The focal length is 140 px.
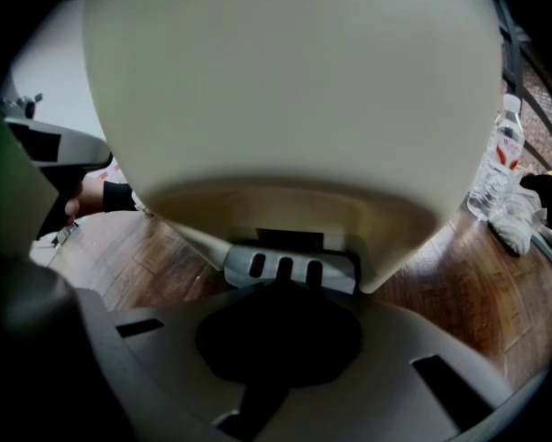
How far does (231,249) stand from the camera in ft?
0.426

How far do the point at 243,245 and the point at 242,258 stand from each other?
12 mm

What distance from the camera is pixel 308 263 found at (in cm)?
11.4

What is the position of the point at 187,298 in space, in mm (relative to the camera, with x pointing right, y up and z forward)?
(-91, -80, 117)

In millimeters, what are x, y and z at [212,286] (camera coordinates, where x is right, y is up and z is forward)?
(-66, -68, 127)

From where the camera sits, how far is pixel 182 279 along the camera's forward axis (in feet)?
0.443

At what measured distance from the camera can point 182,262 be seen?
6.14 inches

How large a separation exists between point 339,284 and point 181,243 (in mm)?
217

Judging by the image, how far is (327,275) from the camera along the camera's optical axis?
0.346ft

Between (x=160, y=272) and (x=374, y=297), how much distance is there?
246 mm

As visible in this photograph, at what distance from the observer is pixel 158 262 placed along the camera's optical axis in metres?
0.164

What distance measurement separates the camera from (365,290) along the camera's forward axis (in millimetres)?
108

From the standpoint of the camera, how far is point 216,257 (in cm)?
13.1

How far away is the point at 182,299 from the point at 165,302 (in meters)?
0.024

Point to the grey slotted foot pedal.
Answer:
(289, 267)
